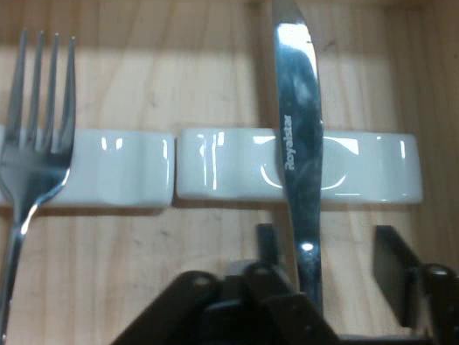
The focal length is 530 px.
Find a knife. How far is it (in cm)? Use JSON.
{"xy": [294, 104], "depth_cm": 24.7}
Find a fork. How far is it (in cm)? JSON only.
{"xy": [35, 135], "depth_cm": 22.3}
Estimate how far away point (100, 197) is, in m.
0.224
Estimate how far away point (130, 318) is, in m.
0.224
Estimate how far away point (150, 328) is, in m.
0.109
